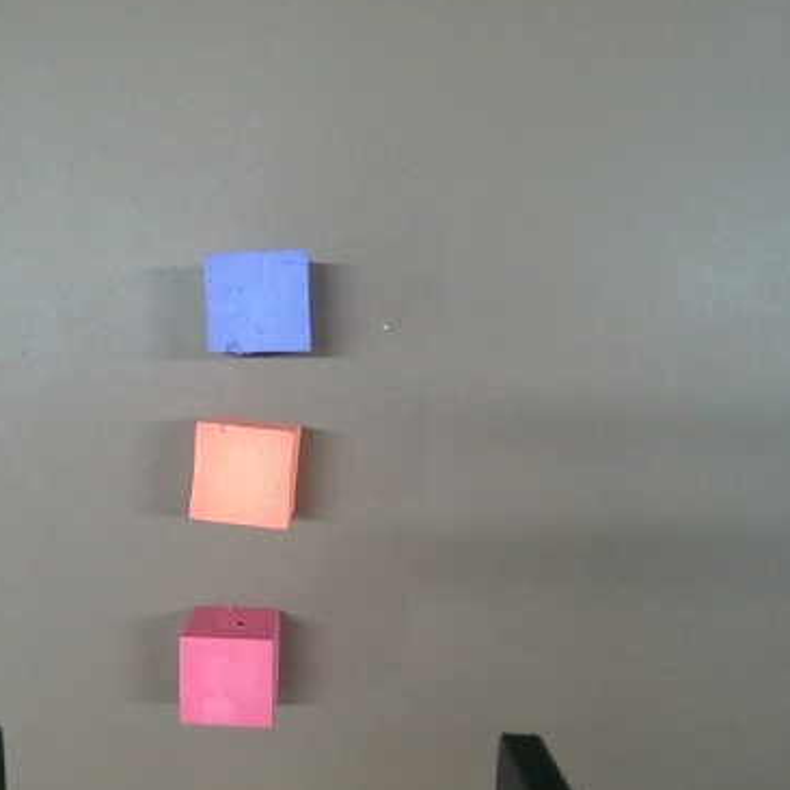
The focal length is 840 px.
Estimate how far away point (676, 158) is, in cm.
53.3
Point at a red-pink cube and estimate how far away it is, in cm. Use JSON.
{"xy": [229, 668], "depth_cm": 53.1}
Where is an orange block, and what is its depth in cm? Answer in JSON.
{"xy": [247, 475], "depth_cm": 51.0}
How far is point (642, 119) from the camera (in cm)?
53.0
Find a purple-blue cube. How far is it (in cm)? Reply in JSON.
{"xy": [257, 301], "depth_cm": 49.6}
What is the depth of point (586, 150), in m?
0.53
